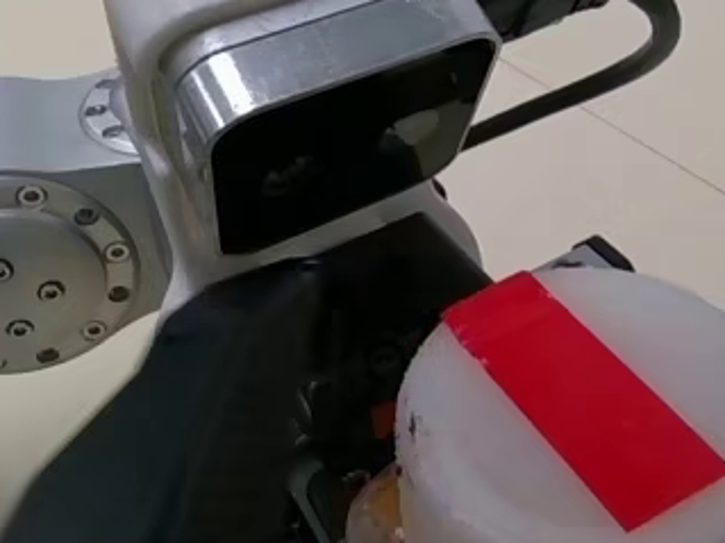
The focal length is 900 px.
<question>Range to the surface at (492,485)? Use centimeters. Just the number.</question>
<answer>9.0</answer>
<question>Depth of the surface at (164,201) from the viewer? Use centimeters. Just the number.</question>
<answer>14.0</answer>
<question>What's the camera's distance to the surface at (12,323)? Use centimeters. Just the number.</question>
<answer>21.2</answer>
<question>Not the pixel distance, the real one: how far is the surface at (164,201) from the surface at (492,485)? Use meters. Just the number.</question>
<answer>0.073</answer>
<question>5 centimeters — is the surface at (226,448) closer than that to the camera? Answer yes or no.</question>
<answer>No</answer>
